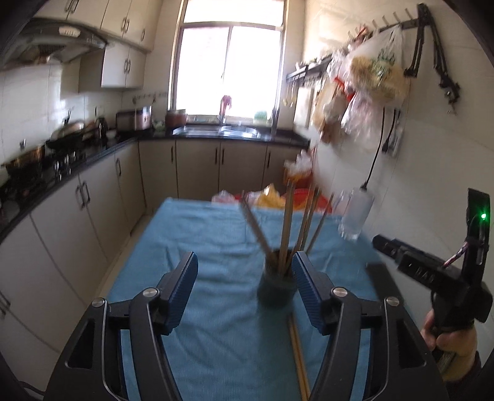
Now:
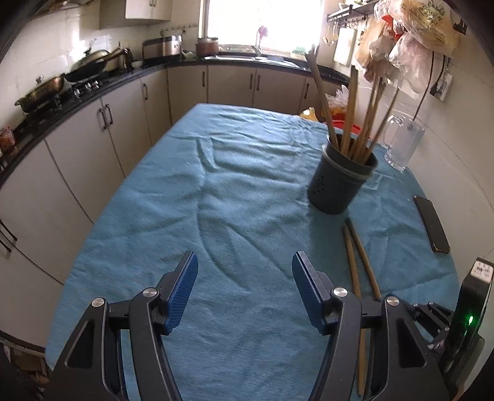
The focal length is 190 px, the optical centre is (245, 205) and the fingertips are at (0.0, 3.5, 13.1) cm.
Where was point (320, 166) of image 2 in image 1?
[262, 278]
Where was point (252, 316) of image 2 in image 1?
[219, 387]
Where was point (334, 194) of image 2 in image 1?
[276, 296]
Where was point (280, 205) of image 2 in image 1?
[234, 308]
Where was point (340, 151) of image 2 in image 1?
[278, 265]
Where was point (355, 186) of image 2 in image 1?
[292, 291]
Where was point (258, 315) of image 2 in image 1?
[223, 386]
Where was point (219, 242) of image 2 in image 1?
[190, 340]
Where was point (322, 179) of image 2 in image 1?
[264, 287]
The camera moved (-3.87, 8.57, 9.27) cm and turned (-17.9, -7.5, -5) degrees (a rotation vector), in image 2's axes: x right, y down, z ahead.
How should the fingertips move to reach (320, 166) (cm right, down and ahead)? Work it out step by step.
In image 1: (262, 278)
Lens distortion: too large to triangulate
Depth ≈ 25.1 cm
Right of the camera ≈ 10.6 cm
Down from the camera ≈ -5.5 cm
From the fingertips = (right, down, depth) - fingertips = (10.6, -5.5, 25.1) - (0.0, 3.5, 13.1) = (10.6, -9.0, 12.0) cm
Between the fingers? no
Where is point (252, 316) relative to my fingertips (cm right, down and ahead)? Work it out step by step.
In image 1: (219, 387)
Lens distortion: too large to triangulate
Depth ≈ 17.1 cm
Right of the camera ≈ 0.7 cm
Down from the camera ≈ 11.4 cm
From the fingertips = (right, down, depth) - fingertips = (0.7, 11.4, 17.1) - (0.0, 3.5, 13.1) = (0.7, 7.9, 4.0) cm
Between the fingers? no
